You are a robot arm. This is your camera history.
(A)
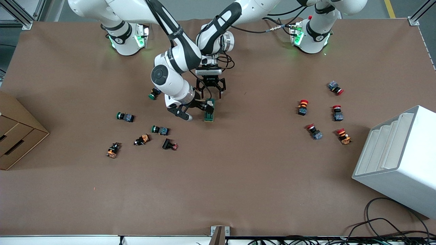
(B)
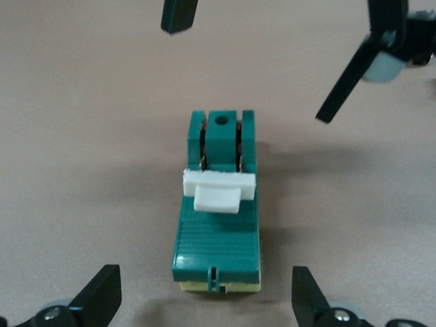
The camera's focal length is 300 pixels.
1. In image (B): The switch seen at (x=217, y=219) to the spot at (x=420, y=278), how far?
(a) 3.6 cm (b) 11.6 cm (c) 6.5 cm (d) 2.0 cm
b
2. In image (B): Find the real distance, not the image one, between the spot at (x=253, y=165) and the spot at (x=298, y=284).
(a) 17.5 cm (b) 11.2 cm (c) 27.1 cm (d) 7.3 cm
d
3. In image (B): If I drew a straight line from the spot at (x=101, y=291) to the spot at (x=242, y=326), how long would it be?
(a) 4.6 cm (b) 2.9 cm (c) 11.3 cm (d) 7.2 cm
d
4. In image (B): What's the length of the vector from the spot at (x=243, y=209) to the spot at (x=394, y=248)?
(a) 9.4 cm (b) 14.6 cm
a
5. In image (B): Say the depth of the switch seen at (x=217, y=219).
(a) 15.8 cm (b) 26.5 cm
a
